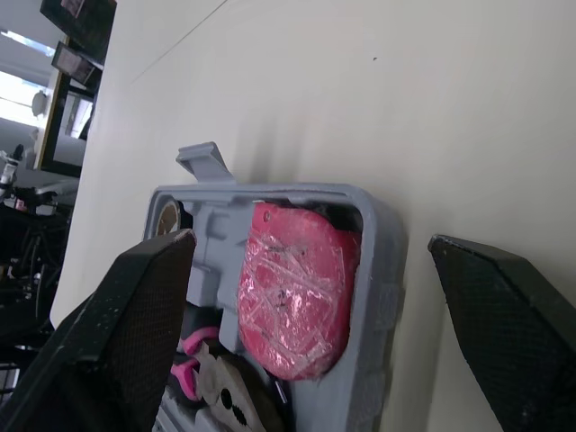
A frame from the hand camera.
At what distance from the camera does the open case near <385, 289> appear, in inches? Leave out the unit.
3.9

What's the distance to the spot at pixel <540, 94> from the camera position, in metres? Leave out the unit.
0.086

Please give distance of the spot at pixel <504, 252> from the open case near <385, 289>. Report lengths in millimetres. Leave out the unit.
31

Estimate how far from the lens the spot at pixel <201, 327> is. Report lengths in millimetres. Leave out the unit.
172

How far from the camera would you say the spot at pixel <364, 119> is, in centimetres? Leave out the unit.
13.0

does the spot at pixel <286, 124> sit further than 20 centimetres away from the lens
no

